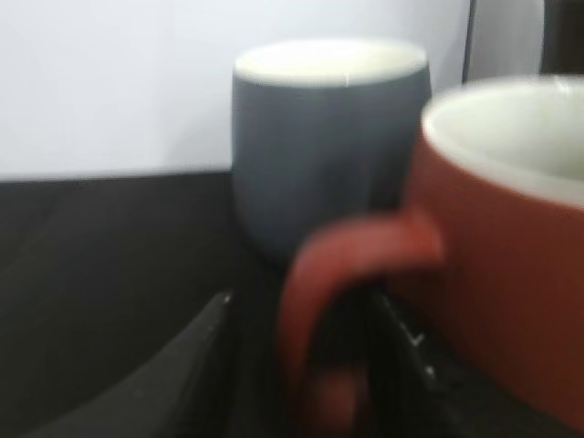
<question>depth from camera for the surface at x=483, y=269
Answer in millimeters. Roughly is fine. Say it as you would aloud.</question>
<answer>eighty-one millimetres</answer>
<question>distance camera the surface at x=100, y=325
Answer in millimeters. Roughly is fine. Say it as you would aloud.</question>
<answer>one hundred sixty-six millimetres</answer>
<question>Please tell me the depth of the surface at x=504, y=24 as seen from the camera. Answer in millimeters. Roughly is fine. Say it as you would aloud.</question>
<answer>two hundred sixty millimetres</answer>
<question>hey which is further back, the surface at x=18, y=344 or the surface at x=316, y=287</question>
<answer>the surface at x=18, y=344</answer>
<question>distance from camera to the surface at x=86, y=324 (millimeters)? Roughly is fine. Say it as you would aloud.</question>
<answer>one hundred sixty-seven millimetres</answer>
